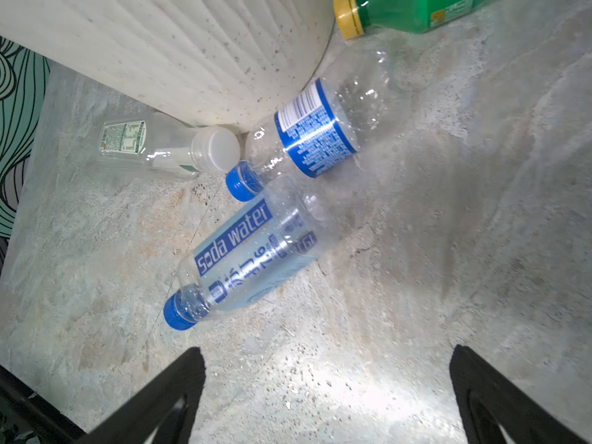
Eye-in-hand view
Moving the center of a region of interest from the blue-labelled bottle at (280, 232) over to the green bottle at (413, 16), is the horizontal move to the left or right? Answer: Right
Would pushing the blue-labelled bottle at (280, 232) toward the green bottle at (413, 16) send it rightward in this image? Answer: Yes
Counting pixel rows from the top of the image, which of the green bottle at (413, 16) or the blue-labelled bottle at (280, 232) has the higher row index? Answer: The blue-labelled bottle
